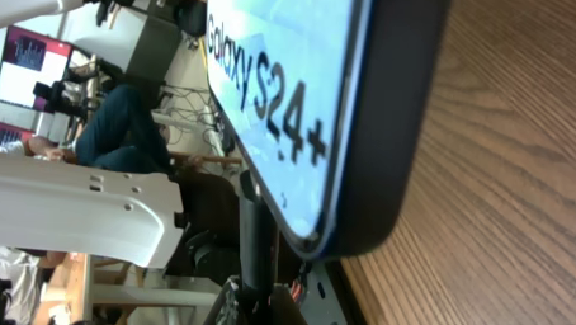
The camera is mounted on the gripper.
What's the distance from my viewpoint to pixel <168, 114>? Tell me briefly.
355.8 cm or so.
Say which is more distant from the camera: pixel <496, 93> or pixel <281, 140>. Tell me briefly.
Pixel <496, 93> is the farther one.
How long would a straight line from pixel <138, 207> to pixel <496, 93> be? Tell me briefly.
Approximately 28.0 cm.
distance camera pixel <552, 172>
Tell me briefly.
About 26.8 cm from the camera.
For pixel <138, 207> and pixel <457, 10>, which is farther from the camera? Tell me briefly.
I think pixel <457, 10>.
